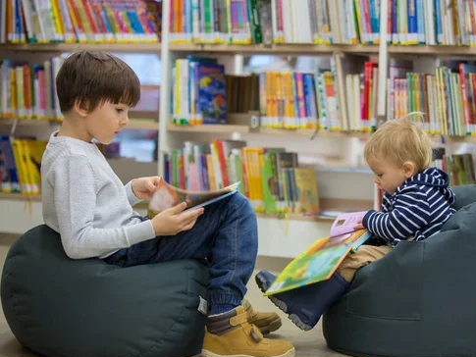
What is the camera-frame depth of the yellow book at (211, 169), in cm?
434.8
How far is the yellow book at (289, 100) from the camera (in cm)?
419.9
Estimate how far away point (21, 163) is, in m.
4.707
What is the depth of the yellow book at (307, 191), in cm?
427.0
